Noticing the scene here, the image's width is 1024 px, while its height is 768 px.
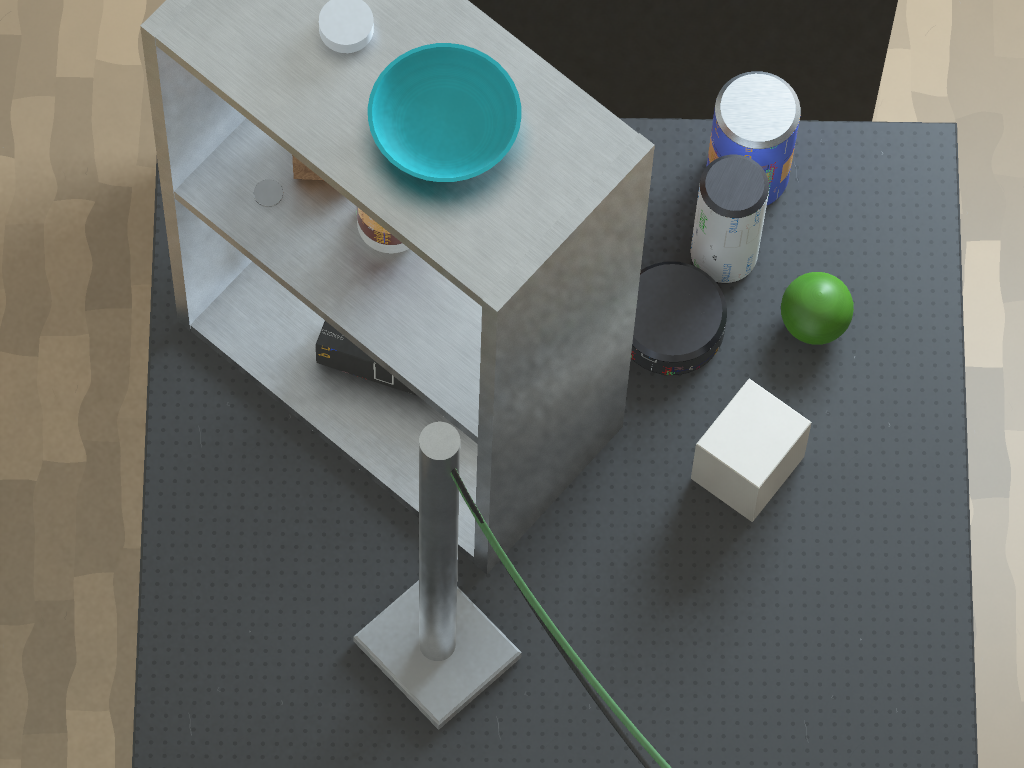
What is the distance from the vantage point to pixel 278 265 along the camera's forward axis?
3.27 meters

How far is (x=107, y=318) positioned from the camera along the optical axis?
4511mm

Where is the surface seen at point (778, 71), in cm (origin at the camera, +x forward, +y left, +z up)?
(435.5, -25.6, 30.1)

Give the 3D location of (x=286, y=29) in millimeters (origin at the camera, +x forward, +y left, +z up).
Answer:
(3066, 153, 240)

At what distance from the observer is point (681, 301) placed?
11.543 ft

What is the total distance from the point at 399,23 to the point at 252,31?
0.10 meters

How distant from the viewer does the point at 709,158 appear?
3561 mm

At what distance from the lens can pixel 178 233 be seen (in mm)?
3364

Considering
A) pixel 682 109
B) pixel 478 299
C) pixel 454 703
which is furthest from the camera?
pixel 682 109

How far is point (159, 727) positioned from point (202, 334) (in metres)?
0.32

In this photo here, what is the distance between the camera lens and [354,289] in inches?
128.65

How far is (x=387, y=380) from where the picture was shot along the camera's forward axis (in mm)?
3499

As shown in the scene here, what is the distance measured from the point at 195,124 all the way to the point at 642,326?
448 millimetres

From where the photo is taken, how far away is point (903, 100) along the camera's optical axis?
4.62 metres

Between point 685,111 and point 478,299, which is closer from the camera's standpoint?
point 478,299

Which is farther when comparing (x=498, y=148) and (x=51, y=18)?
(x=51, y=18)

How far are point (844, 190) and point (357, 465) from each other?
1.481 ft
